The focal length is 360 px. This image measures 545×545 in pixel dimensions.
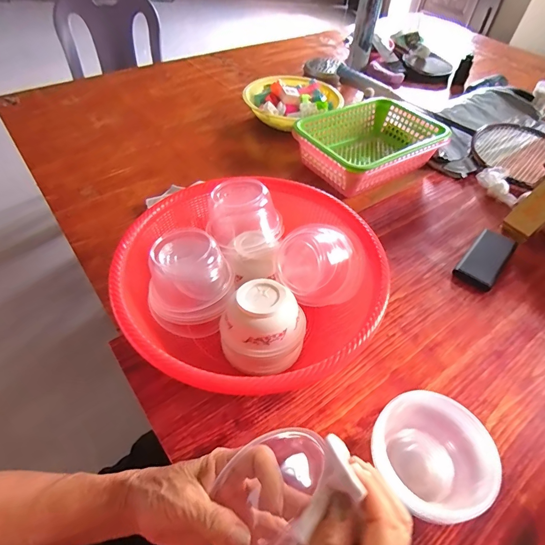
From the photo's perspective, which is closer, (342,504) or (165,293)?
(342,504)

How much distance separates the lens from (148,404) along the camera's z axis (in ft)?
1.497

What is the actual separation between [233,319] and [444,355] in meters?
0.310

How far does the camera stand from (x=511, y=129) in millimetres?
900

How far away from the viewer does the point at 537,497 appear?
0.406m

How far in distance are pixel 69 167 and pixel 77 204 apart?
115mm

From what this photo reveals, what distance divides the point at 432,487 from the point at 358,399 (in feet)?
0.400

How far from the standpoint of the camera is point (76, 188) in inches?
28.36

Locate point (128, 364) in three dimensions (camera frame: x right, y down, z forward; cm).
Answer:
(-19.6, 12.5, 48.9)

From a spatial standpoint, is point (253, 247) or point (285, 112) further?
point (285, 112)

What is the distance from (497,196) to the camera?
767 mm

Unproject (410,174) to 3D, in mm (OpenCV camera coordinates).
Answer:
(310, -219, 807)

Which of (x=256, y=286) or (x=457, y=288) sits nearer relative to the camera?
(x=256, y=286)

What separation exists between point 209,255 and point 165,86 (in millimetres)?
855

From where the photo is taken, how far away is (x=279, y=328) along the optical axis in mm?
440

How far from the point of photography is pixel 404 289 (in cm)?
59.8

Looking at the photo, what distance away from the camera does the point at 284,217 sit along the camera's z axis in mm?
559

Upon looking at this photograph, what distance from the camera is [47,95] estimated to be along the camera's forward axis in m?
0.988

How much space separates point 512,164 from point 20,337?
1.424m

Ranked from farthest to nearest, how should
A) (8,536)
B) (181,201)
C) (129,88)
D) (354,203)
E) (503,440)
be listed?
1. (129,88)
2. (354,203)
3. (181,201)
4. (503,440)
5. (8,536)

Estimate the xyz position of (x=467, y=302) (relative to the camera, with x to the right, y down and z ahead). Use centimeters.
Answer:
(31.5, 4.9, 58.2)

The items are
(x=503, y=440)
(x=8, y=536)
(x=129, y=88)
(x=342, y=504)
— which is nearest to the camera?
(x=342, y=504)

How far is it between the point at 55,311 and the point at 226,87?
34.86 inches
